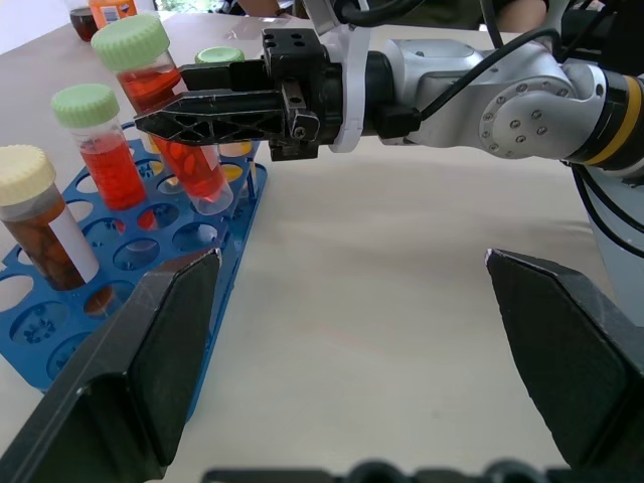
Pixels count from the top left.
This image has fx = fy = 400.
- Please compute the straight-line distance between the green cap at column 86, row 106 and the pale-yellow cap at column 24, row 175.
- approx 53 millimeters
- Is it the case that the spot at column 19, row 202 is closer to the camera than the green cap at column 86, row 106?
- Yes
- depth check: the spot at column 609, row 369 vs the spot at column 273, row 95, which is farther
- I'd go with the spot at column 273, row 95.
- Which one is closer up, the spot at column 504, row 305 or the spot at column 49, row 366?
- The nearer one is the spot at column 504, row 305.
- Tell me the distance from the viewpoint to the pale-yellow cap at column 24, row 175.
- The camera is 179 millimeters from the pale-yellow cap at column 24, row 175.
